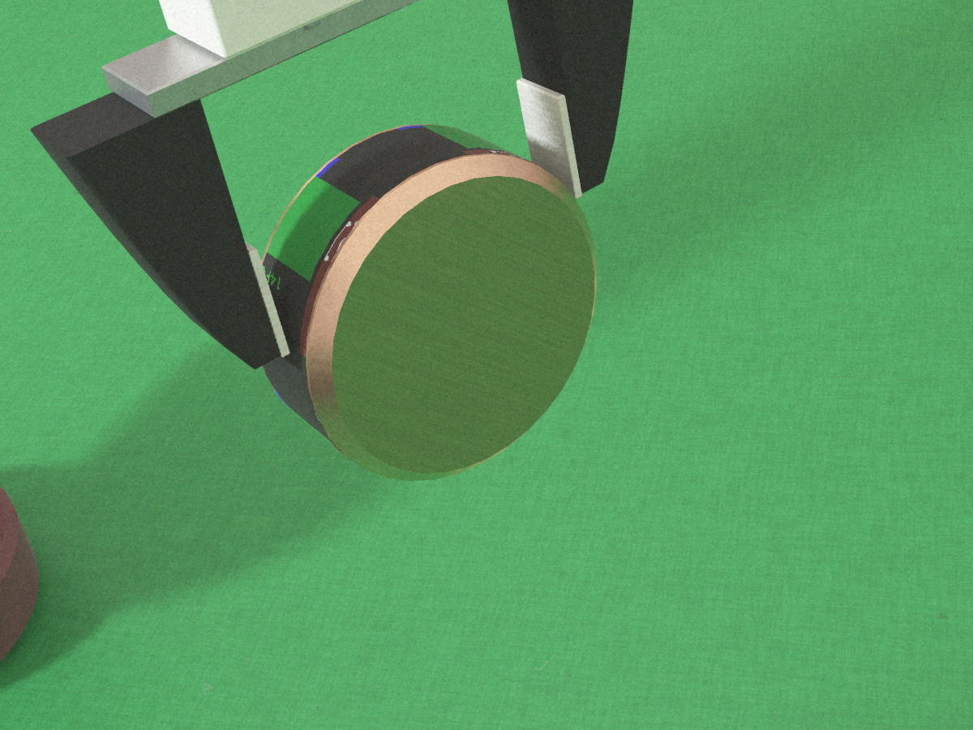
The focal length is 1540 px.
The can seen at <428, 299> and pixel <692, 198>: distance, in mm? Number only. 458
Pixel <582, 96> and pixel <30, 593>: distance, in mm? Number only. 347
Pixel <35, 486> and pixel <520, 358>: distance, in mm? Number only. 363
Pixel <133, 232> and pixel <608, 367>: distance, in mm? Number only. 396
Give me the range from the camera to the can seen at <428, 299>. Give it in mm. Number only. 362
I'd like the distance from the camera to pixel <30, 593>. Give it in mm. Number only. 610
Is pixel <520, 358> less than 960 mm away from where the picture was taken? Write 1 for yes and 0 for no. 1
